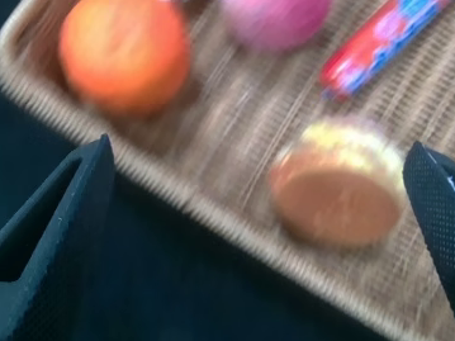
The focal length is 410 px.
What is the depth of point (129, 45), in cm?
21.2
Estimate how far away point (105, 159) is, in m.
0.123
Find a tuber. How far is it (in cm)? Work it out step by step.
Position in the image: (340, 195)
Edges: (296, 142), (389, 235)
Span in the image = √((389 - 296)² + (235 - 142)²) = 132 px
True span ≈ 7.5 cm
Distance = focal length × true span / span in the image = 410 × 7.5 / 132 = 23.3 cm
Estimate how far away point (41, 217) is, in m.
0.097
